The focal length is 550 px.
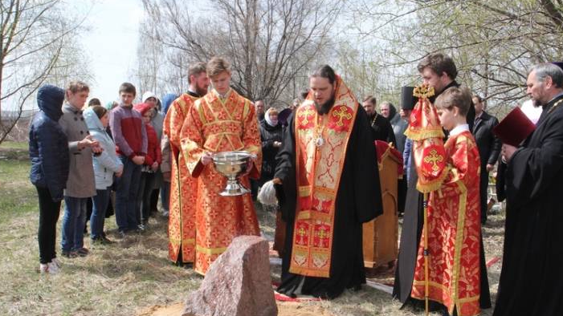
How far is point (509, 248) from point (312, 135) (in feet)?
6.35

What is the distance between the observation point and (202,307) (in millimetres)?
3924

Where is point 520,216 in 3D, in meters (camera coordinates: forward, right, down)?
(3.84, 1.68, 0.41)

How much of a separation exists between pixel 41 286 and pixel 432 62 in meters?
4.00

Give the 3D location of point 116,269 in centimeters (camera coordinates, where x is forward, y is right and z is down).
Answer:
(584, -173, 117)

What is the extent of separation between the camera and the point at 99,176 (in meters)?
6.63

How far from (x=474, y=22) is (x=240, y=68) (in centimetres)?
1708

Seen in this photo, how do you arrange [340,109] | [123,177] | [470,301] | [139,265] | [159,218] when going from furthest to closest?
[159,218], [123,177], [139,265], [340,109], [470,301]

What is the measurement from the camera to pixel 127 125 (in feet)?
23.8

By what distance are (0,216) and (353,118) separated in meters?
6.52

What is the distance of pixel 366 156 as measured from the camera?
4943mm

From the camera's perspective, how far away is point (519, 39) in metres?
8.13

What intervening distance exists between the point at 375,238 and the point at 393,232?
29 cm

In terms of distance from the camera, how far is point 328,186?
16.2 feet

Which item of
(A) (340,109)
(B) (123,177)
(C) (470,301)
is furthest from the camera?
(B) (123,177)

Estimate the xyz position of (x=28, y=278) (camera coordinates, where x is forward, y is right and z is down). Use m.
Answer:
(5.41, -2.45, 1.17)

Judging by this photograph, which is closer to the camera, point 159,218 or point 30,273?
point 30,273

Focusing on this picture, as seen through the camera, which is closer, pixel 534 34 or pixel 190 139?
pixel 190 139

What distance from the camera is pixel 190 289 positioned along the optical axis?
16.9 ft

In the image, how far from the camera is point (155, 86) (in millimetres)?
28905

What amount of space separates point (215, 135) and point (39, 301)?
215cm

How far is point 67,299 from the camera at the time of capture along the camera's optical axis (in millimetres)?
4861

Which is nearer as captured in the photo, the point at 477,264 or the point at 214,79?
the point at 477,264
